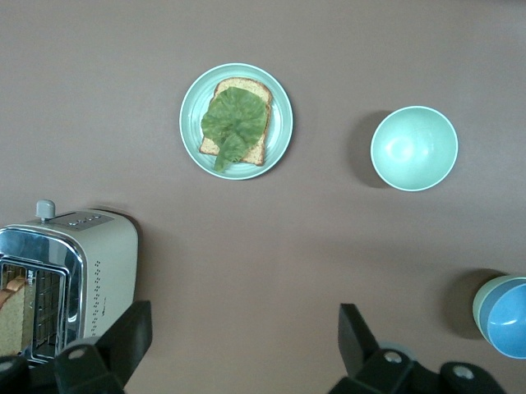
**Question:** Planning a pinch grasp on the green bowl at (x=415, y=143): how wide is it (m)?
**Answer:** 0.132m

